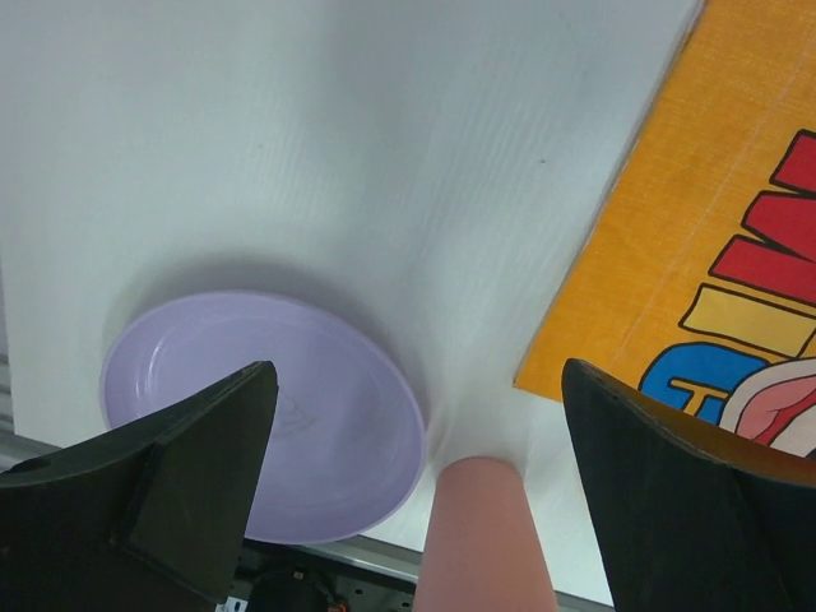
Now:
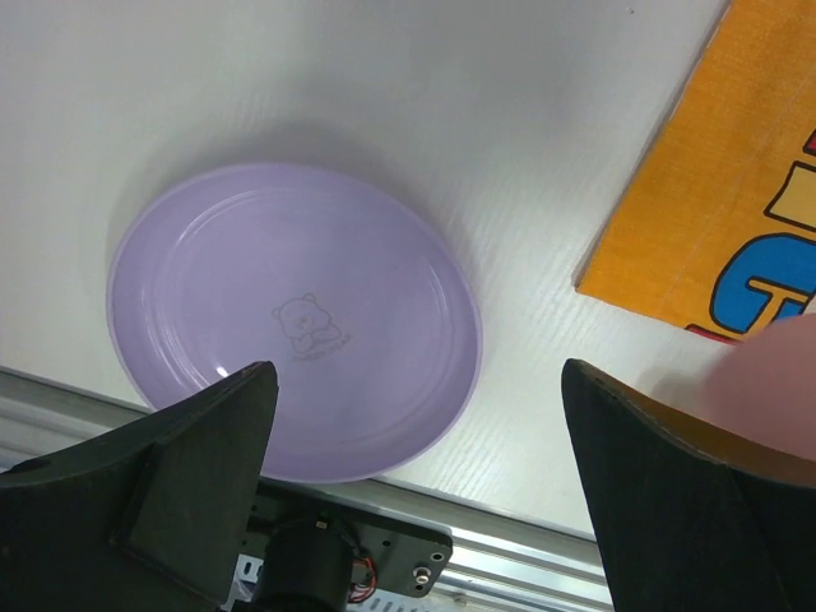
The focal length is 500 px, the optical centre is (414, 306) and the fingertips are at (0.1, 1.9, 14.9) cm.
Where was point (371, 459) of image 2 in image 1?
[341, 522]
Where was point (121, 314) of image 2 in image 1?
[113, 400]
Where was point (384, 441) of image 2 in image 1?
[352, 506]
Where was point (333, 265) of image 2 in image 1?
[296, 365]
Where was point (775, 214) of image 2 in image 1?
[688, 327]
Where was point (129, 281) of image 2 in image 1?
[120, 376]
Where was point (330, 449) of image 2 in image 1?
[305, 511]
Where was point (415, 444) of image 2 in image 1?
[377, 512]
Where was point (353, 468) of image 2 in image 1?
[325, 530]
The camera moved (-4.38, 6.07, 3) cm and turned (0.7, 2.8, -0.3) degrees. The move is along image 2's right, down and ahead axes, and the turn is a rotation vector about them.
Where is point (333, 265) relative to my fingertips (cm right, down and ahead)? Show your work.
Same point in image 1: (296, 365)
Lens distortion: small
Without the rotation = (296, 365) rotated by (-0.7, -2.8, 0.3) degrees = (269, 371)
Shift in y = 371 - 265 = 106 px
Pixels from centre = 371 - 306 = 65 px
Depth = (focal length * move down - pixels from centre * move ahead) / shift = (500 * 6.07 - 65 * 3) / 106 = (3035 - 195) / 106 = 2840 / 106 = 26.8 cm
Right of the camera = (x - centre x) * depth / focal length = (333 - 414) * 26.8 / 500 = -4.3 cm
Down from the camera = (y - centre y) * depth / focal length = (265 - 306) * 26.8 / 500 = -2.2 cm
From the fingertips = (right, down, depth) - fingertips = (-4.3, -2.2, 26.8) - (0.1, 1.9, 14.9) = (-4.4, -4.1, 11.9) cm
Between the fingers? no
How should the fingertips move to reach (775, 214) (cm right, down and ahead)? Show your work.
Same point in image 1: (688, 327)
Lens distortion: small
Without the rotation = (688, 327) rotated by (-0.7, -2.8, 0.3) degrees = (657, 334)
Shift in y = 334 - 214 = 120 px
Pixels from centre = 334 - 306 = 28 px
Depth = (focal length * move down - pixels from centre * move ahead) / shift = (500 * 6.07 - 28 * 3) / 120 = (3035 - 84) / 120 = 2951 / 120 = 24.6 cm
Right of the camera: about 18.0 cm
Down from the camera: about -4.6 cm
From the fingertips = (right, down, depth) - fingertips = (18.0, -4.6, 24.6) - (0.1, 1.9, 14.9) = (17.9, -6.5, 9.7) cm
Between the fingers? no
